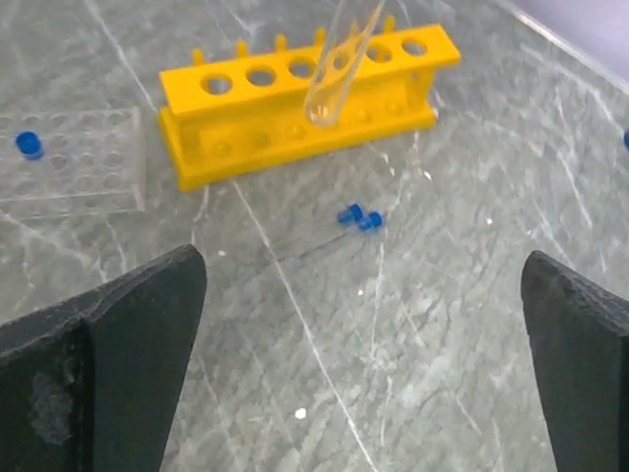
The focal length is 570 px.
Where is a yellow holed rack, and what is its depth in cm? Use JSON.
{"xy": [238, 129], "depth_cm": 46.4}
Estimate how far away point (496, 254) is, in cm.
47.3
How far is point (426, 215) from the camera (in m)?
0.479
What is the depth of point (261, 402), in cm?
37.5
